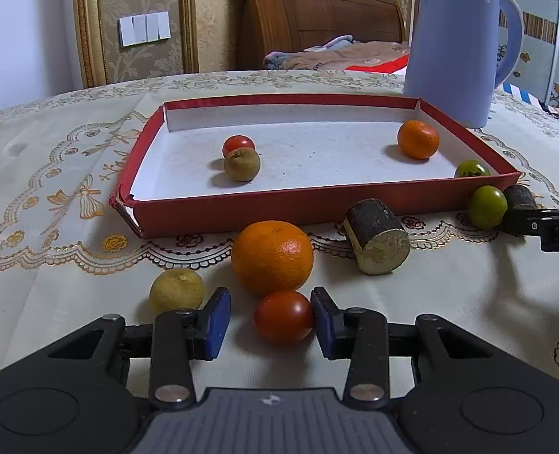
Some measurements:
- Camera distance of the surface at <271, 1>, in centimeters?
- About 108.7 cm.
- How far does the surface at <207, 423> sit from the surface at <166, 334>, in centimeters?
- About 3.7 cm.
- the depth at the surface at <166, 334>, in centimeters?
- About 8.4 cm.
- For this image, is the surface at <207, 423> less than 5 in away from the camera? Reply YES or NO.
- YES.
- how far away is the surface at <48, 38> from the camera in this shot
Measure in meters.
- About 0.645 m.
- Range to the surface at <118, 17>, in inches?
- About 28.3 in.
